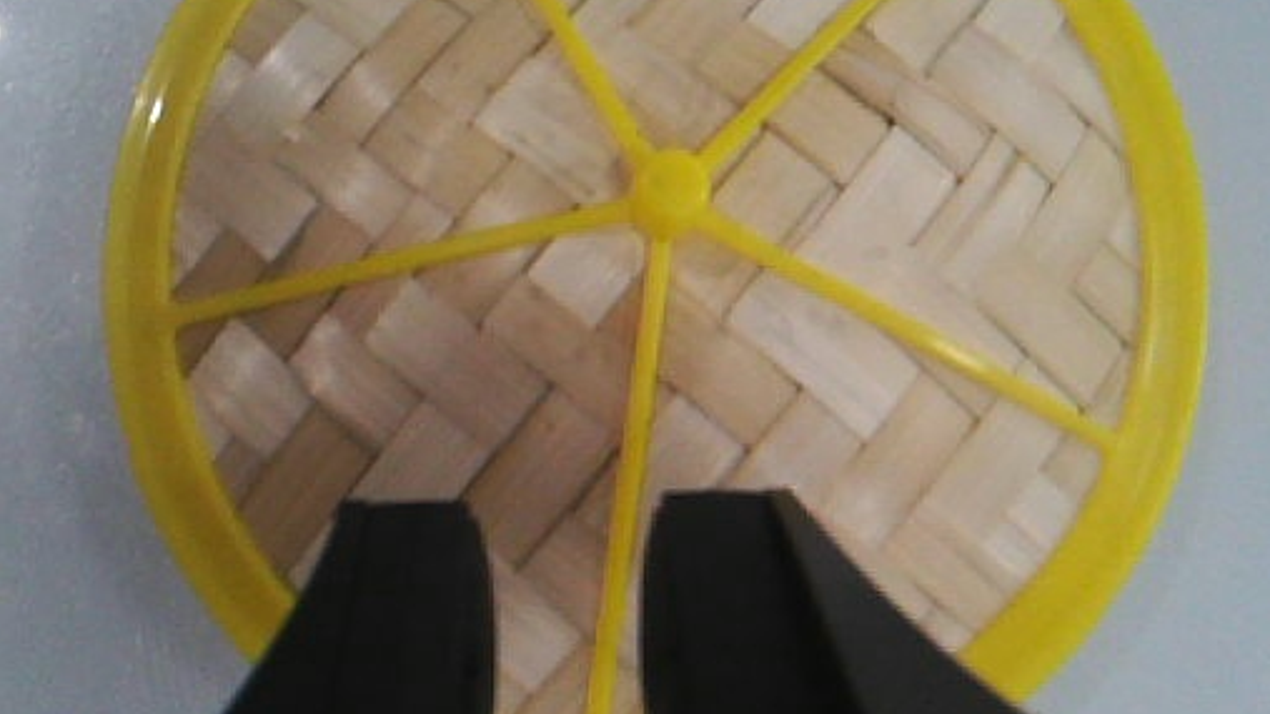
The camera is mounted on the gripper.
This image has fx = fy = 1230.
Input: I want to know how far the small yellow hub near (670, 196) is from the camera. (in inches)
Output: 8.7
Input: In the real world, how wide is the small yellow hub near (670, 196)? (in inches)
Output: 0.5
